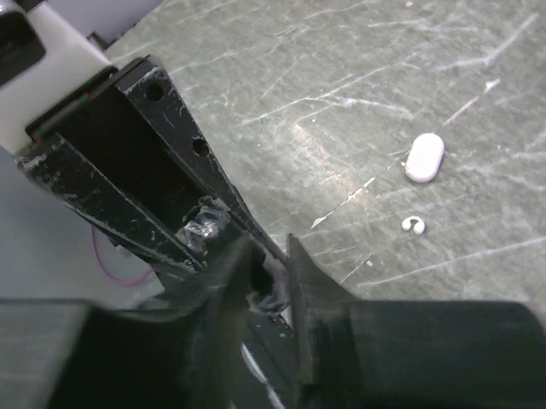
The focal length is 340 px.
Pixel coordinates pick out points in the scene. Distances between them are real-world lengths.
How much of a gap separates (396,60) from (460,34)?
0.096 m

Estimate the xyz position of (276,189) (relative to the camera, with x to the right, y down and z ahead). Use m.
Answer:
(-0.003, -0.019, 0.487)

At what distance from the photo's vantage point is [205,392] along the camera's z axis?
82mm

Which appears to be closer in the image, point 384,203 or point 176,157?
point 176,157

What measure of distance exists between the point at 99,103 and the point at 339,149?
37.2 centimetres

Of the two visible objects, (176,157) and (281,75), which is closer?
(176,157)

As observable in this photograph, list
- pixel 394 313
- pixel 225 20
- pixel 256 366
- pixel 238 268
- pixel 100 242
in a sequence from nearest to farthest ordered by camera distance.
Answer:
1. pixel 394 313
2. pixel 238 268
3. pixel 256 366
4. pixel 100 242
5. pixel 225 20

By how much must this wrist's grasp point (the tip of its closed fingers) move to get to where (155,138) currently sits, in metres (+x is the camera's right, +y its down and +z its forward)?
(-0.057, -0.051, 0.021)

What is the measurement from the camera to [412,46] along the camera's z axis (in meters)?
0.491

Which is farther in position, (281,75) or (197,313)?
(281,75)

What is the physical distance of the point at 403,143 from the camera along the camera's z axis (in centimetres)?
46.1

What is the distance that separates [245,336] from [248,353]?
0.022m

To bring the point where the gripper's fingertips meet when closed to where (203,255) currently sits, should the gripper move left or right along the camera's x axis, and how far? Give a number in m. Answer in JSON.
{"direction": "left", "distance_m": 0.031}

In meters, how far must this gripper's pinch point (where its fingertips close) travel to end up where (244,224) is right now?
0.019

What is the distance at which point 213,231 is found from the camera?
15.7 cm

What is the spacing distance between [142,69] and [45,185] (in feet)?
0.210

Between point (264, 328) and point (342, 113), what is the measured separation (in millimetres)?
321

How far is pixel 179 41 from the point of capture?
58.9 centimetres

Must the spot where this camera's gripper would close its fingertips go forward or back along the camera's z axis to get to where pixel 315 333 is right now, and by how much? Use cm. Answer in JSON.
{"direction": "back", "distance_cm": 8.5}

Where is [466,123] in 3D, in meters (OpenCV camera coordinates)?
(0.253, -0.108, 0.449)

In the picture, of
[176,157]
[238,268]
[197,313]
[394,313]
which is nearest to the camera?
[394,313]

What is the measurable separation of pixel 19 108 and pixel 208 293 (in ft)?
0.401

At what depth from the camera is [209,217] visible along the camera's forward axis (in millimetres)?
156

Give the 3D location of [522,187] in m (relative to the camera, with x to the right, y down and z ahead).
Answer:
(0.305, -0.019, 0.416)

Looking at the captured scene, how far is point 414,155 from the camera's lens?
43.3cm

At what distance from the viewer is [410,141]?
0.460 m

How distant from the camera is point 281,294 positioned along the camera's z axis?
6.19 inches
